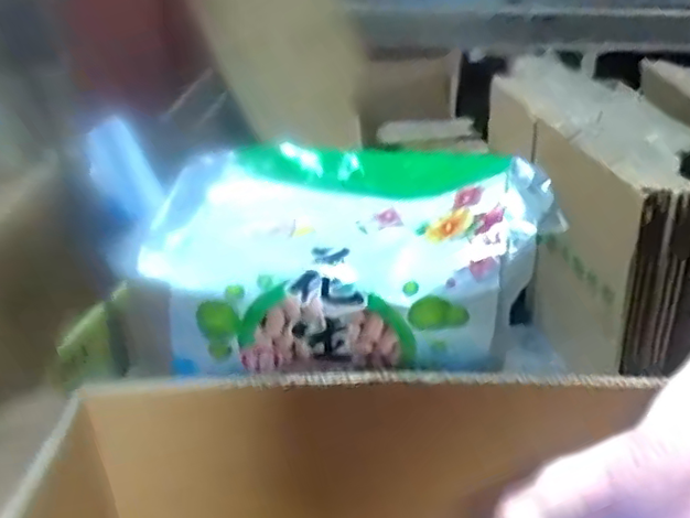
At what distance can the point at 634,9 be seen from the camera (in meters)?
1.911

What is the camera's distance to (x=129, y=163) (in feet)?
4.187

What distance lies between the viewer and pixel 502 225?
81.2cm

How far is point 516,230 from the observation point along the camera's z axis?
0.804m

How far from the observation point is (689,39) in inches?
73.18

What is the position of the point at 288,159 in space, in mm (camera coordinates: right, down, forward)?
(-82, -144, 975)

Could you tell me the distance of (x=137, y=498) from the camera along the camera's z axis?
393mm

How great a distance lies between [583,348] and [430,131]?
0.679 meters

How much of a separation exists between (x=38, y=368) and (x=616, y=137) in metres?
1.240

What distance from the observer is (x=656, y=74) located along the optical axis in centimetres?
181.4

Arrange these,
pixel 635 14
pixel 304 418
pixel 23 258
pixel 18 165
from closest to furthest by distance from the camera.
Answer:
pixel 304 418, pixel 18 165, pixel 23 258, pixel 635 14

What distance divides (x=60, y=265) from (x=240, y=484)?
94.7 cm

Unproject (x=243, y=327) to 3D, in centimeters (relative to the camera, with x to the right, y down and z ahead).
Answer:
(-13.0, 8.8, 85.6)

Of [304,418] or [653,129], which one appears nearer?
[304,418]

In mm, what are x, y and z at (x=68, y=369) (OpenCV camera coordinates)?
(-464, 186, 1131)

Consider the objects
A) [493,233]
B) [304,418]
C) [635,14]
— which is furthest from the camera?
[635,14]

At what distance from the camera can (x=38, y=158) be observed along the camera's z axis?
111.5cm

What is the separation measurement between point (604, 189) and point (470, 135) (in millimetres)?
510

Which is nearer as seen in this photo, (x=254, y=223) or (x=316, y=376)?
(x=316, y=376)

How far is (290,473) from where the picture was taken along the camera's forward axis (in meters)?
0.438

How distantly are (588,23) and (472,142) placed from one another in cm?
53.9

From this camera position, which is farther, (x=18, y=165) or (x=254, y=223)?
(x=18, y=165)
